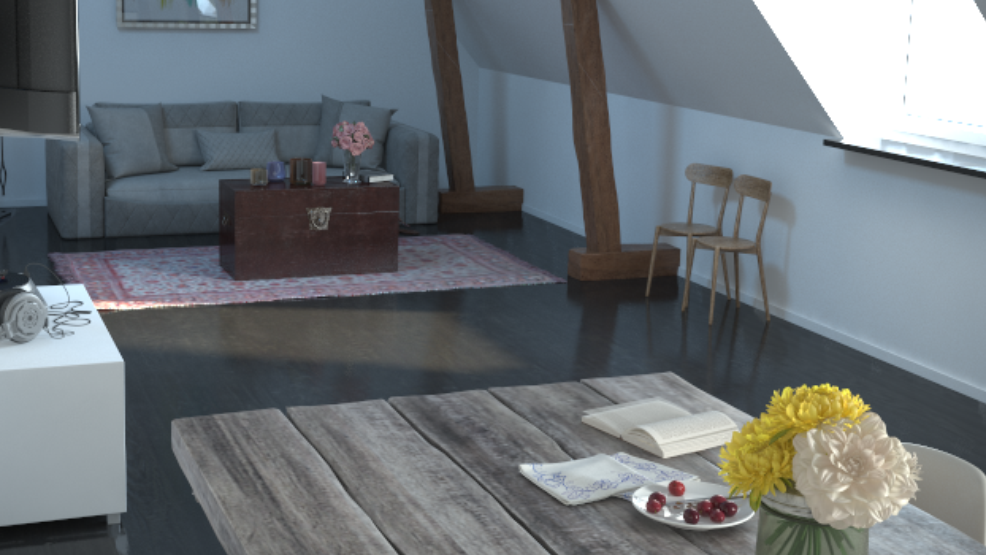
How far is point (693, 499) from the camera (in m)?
2.314
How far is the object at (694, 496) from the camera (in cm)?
234.7
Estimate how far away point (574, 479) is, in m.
2.481
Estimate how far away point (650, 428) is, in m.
2.756
